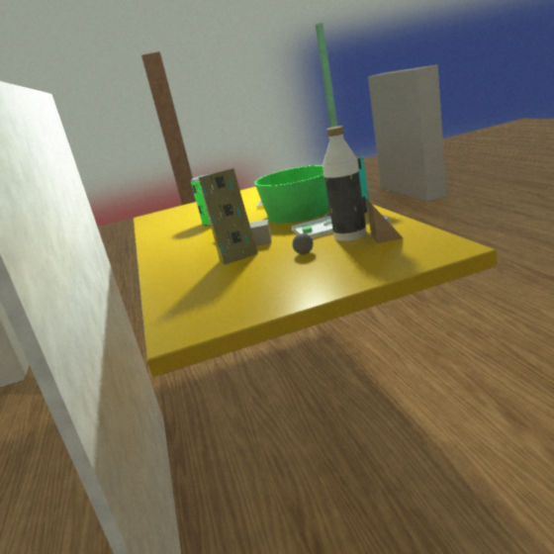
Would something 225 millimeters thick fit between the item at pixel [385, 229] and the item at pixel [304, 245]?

no

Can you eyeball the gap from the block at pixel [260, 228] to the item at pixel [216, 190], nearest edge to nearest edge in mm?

22

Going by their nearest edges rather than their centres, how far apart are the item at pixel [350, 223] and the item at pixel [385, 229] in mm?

8

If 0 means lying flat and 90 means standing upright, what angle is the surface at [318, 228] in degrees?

3

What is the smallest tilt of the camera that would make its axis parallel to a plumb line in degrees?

68

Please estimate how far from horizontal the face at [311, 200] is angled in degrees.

80

